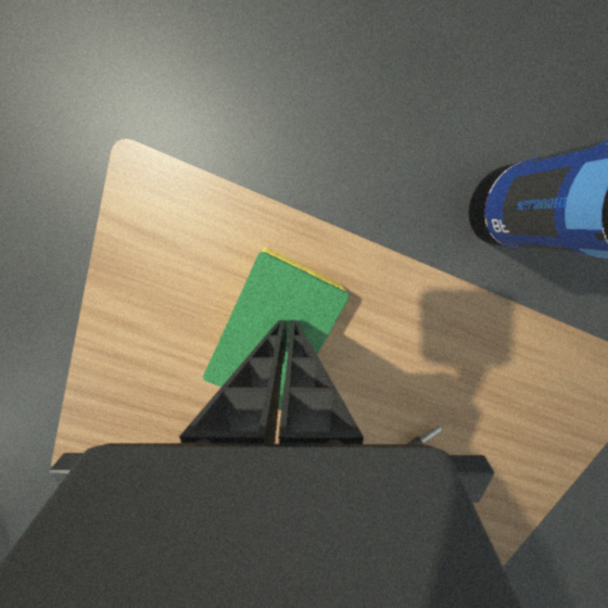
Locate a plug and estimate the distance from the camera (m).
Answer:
[426,435], 0.211 m

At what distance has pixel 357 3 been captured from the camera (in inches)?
5.43

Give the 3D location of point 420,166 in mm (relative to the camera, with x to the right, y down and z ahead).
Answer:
(68, -80, 161)

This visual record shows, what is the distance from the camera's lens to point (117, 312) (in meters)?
0.18

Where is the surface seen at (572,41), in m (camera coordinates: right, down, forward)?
(0.143, -0.139, 0.147)

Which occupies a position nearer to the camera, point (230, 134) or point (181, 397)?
point (230, 134)

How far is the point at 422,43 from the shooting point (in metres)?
0.14

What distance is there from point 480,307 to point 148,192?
8.68 inches

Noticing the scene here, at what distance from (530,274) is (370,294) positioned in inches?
4.20

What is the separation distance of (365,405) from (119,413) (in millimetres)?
177

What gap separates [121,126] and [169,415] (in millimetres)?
183

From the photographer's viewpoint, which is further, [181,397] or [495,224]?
[181,397]

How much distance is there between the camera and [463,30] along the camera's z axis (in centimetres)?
14.3

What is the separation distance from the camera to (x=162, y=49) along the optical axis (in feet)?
0.46

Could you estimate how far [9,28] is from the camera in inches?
5.29

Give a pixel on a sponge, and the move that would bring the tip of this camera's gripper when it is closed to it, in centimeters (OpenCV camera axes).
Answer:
[274, 302], offset (-0.8, -1.6, 0.1)

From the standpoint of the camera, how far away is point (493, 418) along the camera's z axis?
0.706 ft

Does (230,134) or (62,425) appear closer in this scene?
(230,134)

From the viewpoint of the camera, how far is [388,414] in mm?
209
